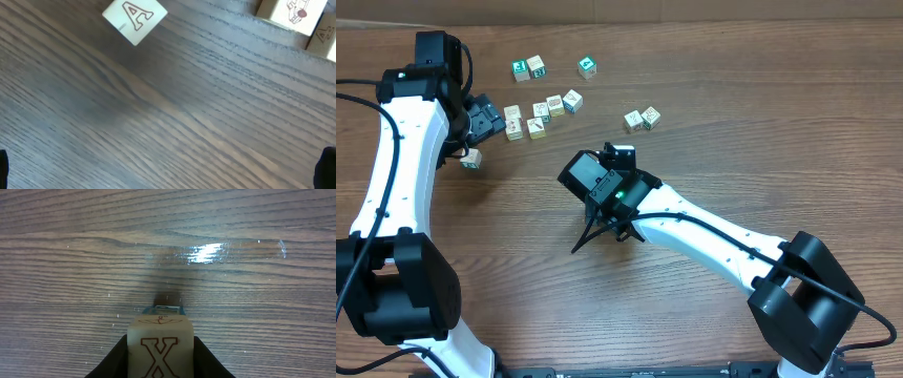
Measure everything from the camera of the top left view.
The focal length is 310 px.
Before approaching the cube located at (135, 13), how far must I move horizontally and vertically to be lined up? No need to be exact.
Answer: 8 millimeters left, 10 millimeters up
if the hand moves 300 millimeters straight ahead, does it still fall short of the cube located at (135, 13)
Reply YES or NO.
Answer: NO
